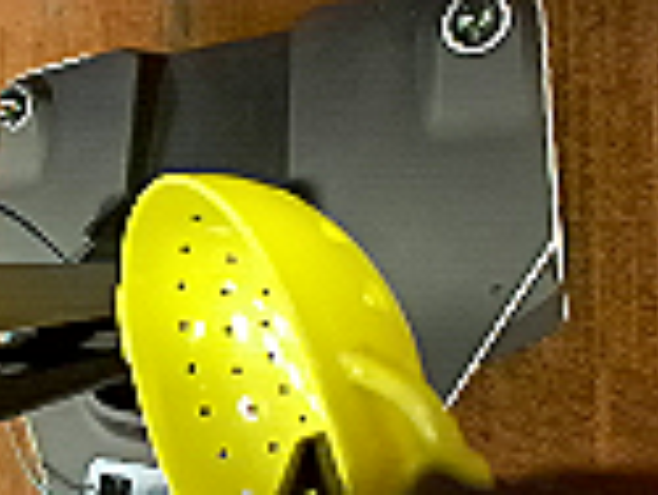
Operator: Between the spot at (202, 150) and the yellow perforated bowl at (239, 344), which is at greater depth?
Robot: The spot at (202, 150).
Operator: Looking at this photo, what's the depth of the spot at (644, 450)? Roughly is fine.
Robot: Roughly 0.61m.
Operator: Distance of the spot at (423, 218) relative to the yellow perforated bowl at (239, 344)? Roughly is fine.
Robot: Roughly 0.26m.
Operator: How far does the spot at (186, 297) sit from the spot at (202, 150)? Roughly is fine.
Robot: Roughly 0.37m.
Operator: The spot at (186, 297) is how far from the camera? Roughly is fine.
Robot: Roughly 0.19m.
